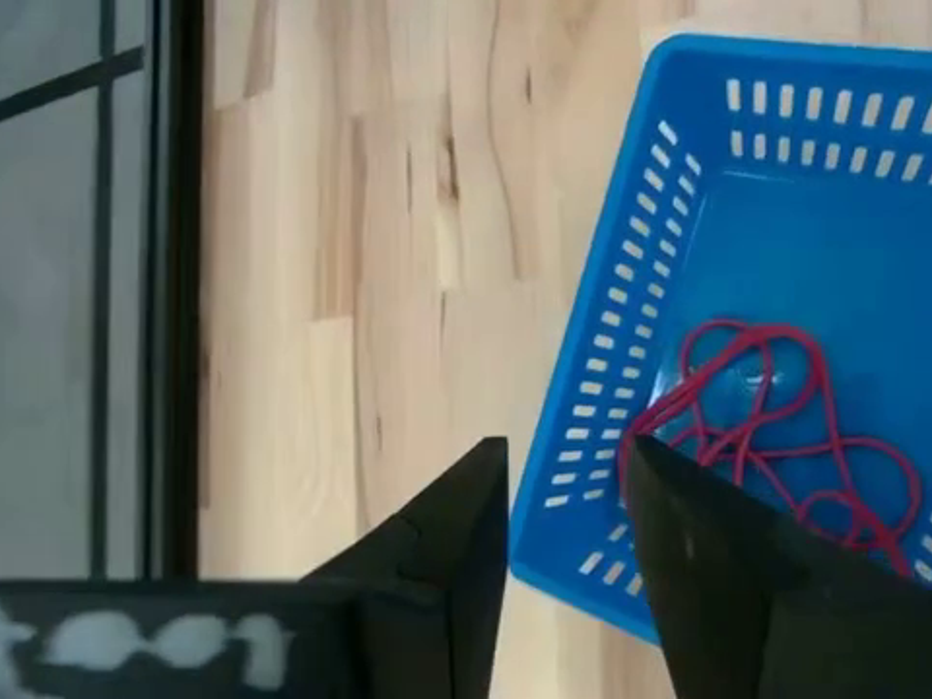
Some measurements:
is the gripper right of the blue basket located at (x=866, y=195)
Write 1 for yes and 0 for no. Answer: 0
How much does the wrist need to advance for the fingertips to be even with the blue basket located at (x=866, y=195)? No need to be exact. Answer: 4 inches forward.
